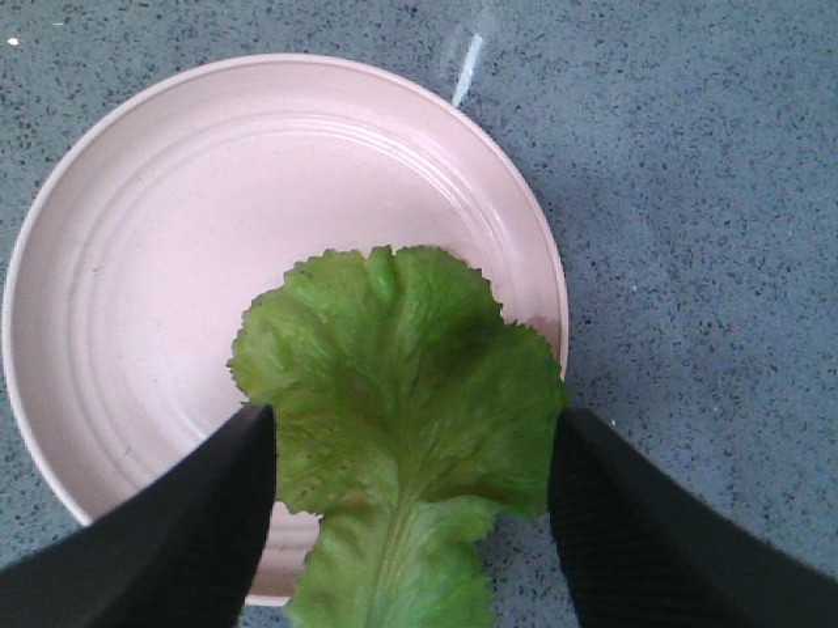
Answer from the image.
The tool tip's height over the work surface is 5.4 inches.
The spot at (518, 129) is 0.0 inches above the work surface.
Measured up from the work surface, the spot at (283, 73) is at 1.0 inches.
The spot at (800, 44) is 0.0 inches above the work surface.
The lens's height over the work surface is 10.2 inches.
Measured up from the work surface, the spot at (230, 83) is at 0.9 inches.
